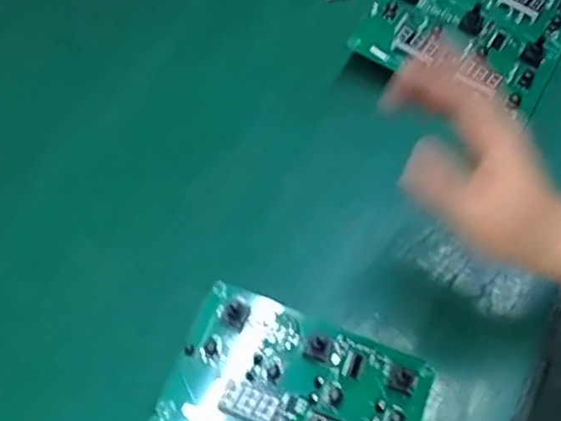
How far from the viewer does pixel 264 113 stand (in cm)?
59.4

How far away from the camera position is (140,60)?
2.067ft

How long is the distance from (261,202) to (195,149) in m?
0.08

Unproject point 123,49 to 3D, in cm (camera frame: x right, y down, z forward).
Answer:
(-14.3, -14.4, 63.2)

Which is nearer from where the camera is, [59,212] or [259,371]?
[259,371]

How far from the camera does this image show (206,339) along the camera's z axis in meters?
0.43

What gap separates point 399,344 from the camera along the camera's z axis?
1.990 feet

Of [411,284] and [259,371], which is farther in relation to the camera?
[411,284]

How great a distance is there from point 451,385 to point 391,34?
312mm

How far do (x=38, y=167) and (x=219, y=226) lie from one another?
189mm

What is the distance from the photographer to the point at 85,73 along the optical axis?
2.125ft

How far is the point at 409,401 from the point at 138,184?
0.36 m

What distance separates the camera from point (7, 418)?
64.5 centimetres

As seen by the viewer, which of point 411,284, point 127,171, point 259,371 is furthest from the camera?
point 127,171

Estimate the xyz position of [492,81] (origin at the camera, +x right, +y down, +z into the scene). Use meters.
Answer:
(0.179, -0.107, 0.558)

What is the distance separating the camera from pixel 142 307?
67.4 cm

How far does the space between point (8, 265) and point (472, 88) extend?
47.7cm

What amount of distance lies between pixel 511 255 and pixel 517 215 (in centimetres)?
2.9

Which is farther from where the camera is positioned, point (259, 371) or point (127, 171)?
point (127, 171)

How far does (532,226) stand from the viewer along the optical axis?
383 mm

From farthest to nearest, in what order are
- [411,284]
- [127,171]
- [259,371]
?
1. [127,171]
2. [411,284]
3. [259,371]

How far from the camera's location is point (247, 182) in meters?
0.63

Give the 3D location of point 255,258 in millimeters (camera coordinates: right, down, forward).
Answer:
(-24, 49, 646)
